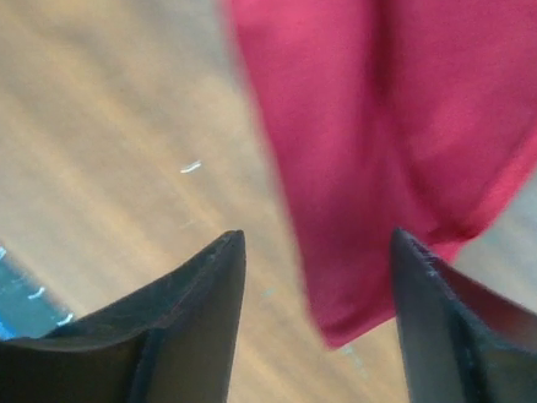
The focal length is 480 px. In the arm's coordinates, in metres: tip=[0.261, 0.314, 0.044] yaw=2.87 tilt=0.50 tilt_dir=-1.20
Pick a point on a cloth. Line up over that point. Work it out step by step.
Cloth: pixel (428, 27)
Where the gripper would land: (336, 205)
Gap right in the image ≈ 0.025 m
Gap up in the image ≈ 0.061 m
Image right, in the arm's axes = (cos(yaw), sin(yaw)) = (cos(2.87), sin(2.87)) = (-0.963, 0.268)
Image up, in the arm's axes = (-sin(yaw), cos(yaw)) = (-0.268, -0.963)
Move = gap right * image right + gap up * image up = 0.025 * (-0.963, 0.268) + 0.061 * (-0.268, -0.963) = (-0.040, -0.052) m
Goal = tip + move = (0.261, 0.314) + (-0.040, -0.052) = (0.221, 0.262) m
Length of the move = sqrt((-0.040)^2 + (-0.052)^2) = 0.066 m
Lined up before the move (within 0.02 m)? 0.066 >= 0.02, so no
